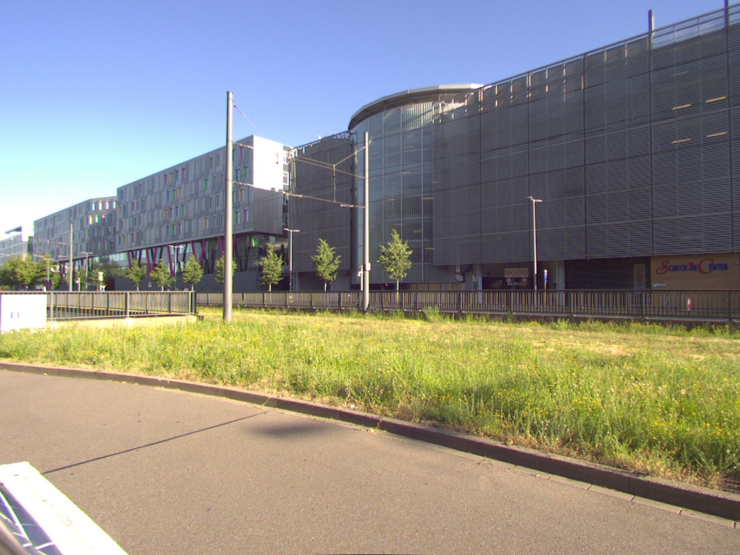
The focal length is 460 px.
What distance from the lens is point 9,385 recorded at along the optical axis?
298 inches

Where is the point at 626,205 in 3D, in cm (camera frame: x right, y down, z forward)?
(2246, -611, 4016)

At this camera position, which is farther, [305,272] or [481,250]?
[305,272]

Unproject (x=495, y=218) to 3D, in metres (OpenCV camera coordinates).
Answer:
(13.23, -6.00, 48.49)

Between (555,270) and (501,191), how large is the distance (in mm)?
9882

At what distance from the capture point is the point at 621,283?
47.0 meters

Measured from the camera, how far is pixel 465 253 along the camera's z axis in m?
50.7

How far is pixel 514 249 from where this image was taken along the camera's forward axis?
48.1 meters

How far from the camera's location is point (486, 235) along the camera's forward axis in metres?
49.1

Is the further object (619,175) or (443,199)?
(443,199)

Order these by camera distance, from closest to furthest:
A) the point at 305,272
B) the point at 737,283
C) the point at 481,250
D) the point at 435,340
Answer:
1. the point at 435,340
2. the point at 737,283
3. the point at 481,250
4. the point at 305,272

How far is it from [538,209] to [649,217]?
9.72m

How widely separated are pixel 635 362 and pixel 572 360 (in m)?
1.07

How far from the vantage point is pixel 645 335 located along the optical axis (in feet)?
48.6

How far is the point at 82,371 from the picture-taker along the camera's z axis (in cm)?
809

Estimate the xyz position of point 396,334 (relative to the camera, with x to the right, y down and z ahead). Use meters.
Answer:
(0.86, 1.81, 15.00)

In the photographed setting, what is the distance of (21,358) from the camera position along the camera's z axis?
9769 mm

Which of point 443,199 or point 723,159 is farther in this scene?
point 443,199

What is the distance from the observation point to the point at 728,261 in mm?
35868

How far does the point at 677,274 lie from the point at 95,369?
140ft

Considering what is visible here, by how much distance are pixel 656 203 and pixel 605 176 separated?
492 cm

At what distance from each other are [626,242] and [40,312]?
4189 cm

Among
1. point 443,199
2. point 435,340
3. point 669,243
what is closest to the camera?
point 435,340
